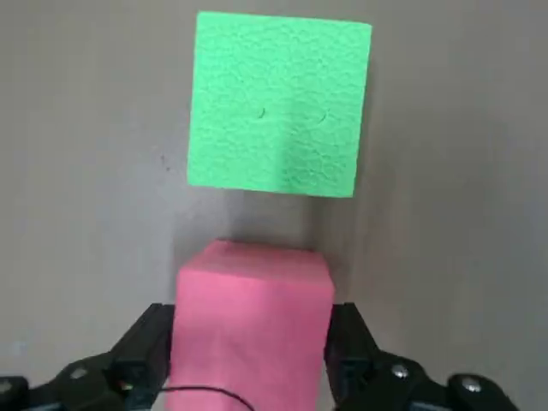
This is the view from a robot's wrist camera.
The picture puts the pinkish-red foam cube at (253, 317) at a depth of 12.2 cm.
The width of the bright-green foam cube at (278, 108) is 5.9 cm.
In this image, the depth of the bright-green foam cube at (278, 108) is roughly 11.4 cm.
